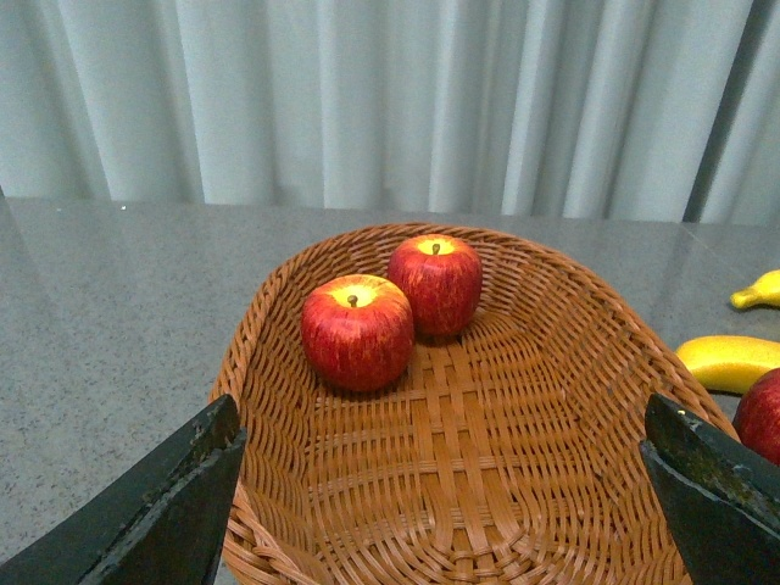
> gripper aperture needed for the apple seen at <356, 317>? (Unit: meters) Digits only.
0.068
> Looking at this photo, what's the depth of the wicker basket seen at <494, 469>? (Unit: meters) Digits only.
0.263
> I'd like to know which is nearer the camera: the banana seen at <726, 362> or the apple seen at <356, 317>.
apple
